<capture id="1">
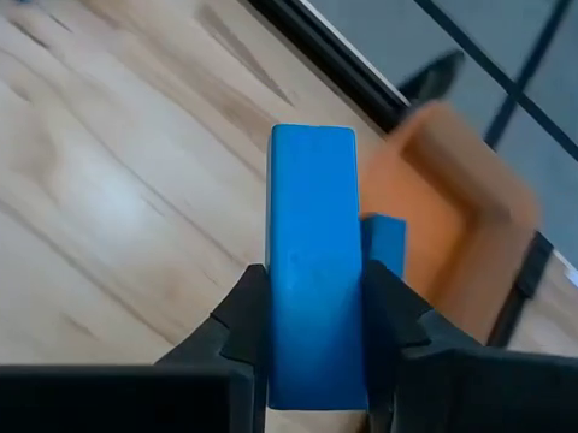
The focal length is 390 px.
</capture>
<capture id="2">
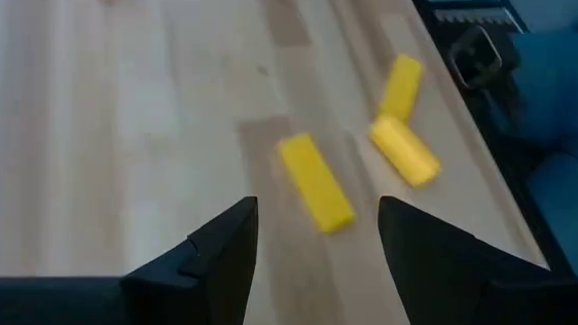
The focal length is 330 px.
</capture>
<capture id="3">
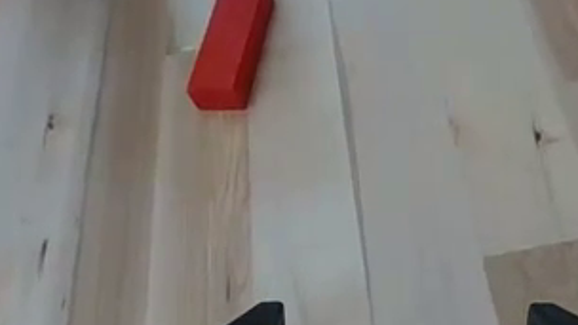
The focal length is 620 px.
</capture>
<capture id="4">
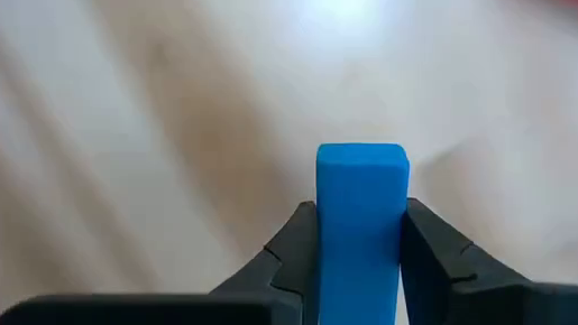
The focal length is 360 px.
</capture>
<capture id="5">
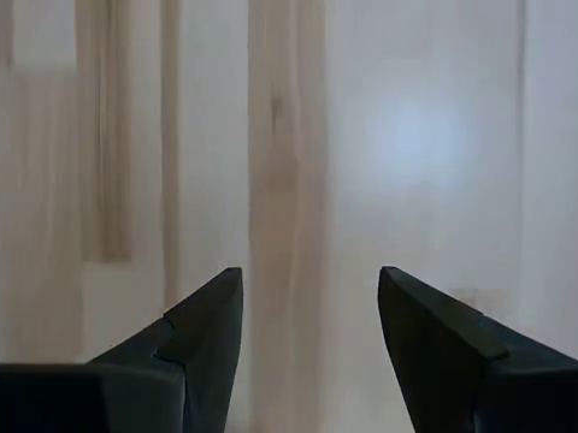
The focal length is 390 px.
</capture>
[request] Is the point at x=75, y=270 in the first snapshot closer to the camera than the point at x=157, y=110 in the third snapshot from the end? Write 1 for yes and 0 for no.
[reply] 1
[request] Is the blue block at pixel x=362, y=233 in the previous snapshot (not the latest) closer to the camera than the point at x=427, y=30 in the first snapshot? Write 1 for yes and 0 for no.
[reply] 1
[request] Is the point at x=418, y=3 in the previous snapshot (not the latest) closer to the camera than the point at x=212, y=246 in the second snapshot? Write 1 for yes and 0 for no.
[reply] 0
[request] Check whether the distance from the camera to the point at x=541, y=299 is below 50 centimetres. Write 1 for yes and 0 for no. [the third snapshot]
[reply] 1
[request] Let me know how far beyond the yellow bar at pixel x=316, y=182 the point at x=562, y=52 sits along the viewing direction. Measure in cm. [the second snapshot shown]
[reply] approx. 40.7 centimetres
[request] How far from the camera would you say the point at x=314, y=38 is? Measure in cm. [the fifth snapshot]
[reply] approx. 19.0 centimetres
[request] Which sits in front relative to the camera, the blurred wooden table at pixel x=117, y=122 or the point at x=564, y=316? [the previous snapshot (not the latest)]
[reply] the point at x=564, y=316
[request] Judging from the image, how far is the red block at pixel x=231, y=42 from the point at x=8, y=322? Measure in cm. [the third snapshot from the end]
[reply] approx. 15.4 centimetres
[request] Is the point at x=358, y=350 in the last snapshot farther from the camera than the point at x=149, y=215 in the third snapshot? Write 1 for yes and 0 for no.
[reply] 0
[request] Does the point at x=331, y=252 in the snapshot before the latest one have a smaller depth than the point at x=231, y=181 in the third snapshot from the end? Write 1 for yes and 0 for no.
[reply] 1
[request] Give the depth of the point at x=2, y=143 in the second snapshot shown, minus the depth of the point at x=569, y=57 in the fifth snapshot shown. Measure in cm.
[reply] 3.5 centimetres
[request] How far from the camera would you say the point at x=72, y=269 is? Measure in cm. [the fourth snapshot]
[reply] approx. 15.9 centimetres
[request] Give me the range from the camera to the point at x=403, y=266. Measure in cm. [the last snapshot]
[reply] approx. 19.3 centimetres
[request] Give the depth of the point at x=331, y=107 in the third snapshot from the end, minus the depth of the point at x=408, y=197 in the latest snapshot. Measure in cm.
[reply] 8.7 centimetres
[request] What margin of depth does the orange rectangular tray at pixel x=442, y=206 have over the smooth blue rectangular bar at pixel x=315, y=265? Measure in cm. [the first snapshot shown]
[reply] approx. 26.6 centimetres
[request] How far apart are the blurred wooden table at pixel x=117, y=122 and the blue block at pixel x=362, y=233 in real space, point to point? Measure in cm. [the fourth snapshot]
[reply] approx. 10.9 centimetres
